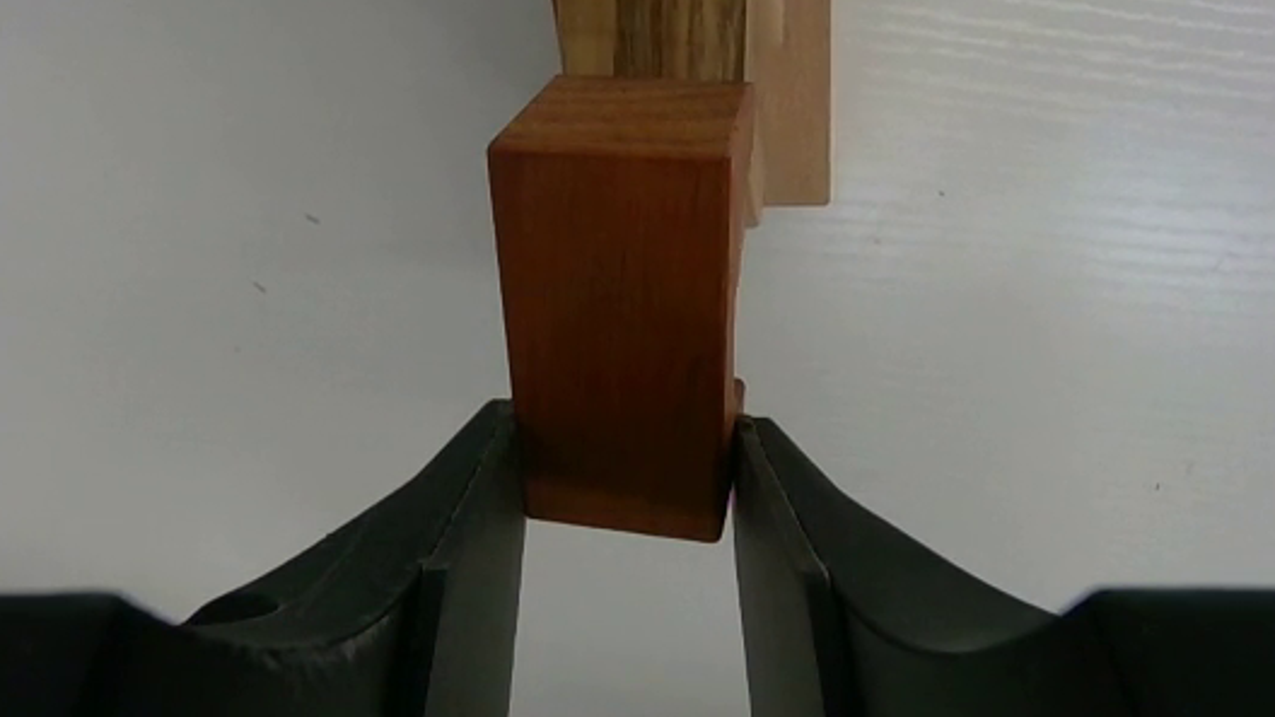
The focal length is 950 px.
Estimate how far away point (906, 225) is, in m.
0.237
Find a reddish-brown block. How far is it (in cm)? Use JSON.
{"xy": [616, 175], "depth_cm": 11.0}
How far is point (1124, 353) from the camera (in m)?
0.247
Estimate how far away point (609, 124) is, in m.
0.115
